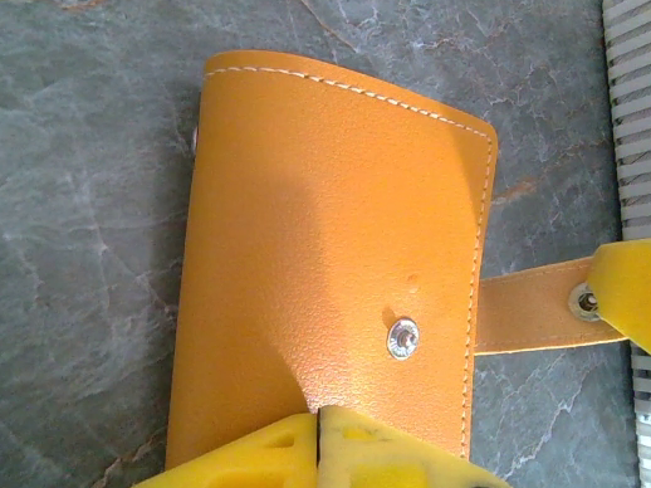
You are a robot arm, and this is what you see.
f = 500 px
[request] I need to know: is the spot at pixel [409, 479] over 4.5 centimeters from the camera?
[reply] Yes.
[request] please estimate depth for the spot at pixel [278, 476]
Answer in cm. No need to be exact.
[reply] 7
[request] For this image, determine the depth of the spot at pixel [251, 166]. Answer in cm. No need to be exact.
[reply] 9
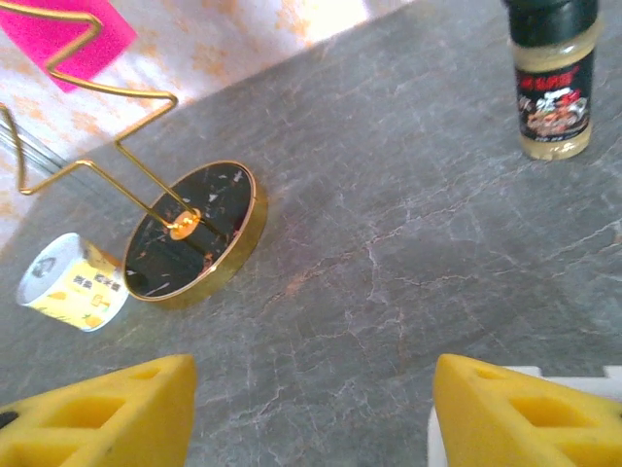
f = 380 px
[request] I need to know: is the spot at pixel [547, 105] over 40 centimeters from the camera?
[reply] No.
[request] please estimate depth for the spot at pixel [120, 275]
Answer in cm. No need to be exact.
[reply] 37
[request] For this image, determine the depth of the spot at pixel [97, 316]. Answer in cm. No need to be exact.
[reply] 35
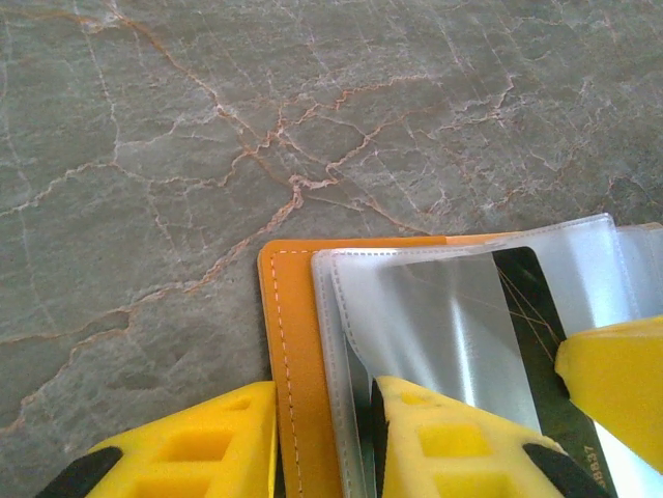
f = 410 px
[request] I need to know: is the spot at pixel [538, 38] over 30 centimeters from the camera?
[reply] No.
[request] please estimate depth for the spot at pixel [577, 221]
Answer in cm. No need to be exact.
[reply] 14
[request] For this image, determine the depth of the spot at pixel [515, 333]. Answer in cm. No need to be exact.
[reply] 12
